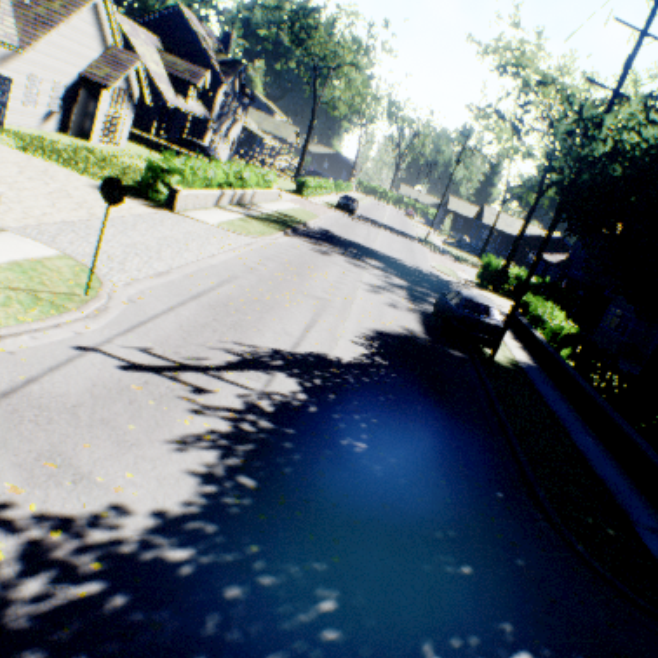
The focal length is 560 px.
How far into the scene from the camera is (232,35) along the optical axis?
2399 inches

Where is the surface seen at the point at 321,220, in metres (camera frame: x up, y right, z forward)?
(7.95, -0.30, 41.79)

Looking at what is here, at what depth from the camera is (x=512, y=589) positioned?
699cm

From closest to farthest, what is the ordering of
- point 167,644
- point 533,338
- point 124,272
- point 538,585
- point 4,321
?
point 167,644 → point 538,585 → point 4,321 → point 124,272 → point 533,338

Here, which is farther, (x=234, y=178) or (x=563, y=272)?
(x=563, y=272)

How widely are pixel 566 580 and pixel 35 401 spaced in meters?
7.62

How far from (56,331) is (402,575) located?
22.3ft

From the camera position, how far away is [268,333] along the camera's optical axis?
13335mm

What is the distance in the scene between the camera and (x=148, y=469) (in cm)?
702

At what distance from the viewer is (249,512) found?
682 cm

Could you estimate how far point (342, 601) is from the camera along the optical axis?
5.88 m

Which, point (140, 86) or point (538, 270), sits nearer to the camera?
point (140, 86)

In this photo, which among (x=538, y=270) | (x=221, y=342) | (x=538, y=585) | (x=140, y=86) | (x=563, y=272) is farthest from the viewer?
(x=538, y=270)

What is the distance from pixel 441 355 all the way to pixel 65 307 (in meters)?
10.6

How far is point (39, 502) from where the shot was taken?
5956 mm

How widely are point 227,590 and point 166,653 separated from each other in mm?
903

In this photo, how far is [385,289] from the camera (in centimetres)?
2450

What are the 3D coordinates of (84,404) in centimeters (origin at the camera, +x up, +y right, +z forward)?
(-103, -320, 792)

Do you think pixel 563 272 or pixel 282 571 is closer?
pixel 282 571

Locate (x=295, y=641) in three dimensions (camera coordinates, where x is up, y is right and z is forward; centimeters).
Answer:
(-294, -29, 522)

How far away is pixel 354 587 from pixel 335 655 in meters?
0.99

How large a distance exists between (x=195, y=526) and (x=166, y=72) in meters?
47.4

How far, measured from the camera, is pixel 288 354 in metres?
12.5
